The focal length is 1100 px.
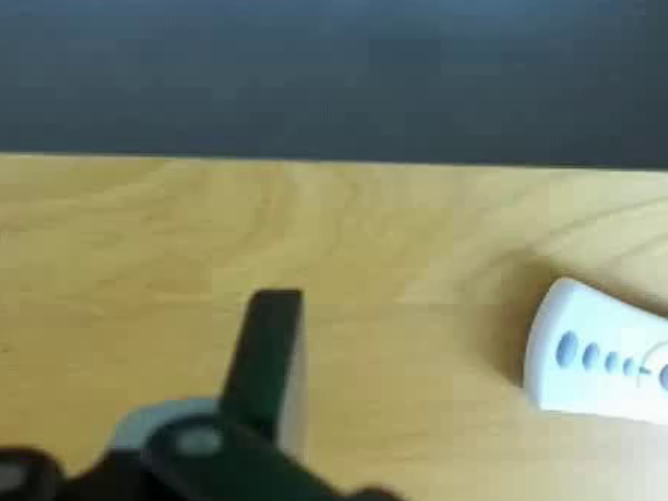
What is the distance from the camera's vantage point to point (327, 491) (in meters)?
0.100

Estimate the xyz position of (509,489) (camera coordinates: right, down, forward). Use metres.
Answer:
(0.086, 0.117, 0.541)

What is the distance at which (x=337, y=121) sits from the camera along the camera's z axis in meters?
0.789

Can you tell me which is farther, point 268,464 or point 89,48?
point 89,48

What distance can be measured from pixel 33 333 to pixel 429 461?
0.196 metres

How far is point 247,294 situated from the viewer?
0.521 meters

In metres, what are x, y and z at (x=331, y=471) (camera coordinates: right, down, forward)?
(-0.001, 0.106, 0.535)

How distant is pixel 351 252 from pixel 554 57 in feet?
1.117

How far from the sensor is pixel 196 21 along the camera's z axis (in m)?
0.775

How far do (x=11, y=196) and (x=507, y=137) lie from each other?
401mm

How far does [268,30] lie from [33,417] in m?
0.358

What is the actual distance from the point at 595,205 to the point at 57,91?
409 mm

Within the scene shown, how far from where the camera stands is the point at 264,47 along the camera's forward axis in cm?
77.9

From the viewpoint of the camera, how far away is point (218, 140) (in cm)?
78.6

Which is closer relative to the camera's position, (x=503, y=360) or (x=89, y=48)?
(x=503, y=360)

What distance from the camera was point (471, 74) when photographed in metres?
0.791

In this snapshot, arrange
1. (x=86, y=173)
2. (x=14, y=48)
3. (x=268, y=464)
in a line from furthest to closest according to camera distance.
(x=14, y=48), (x=86, y=173), (x=268, y=464)

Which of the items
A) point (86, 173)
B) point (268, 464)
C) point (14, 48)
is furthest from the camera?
point (14, 48)

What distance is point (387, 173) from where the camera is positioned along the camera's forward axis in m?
0.521

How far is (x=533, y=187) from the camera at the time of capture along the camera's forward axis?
52.8cm

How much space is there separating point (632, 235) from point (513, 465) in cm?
12.7

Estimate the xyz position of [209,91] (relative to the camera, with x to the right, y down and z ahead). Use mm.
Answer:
(-87, -113, 781)

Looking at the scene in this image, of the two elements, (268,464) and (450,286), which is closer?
(268,464)
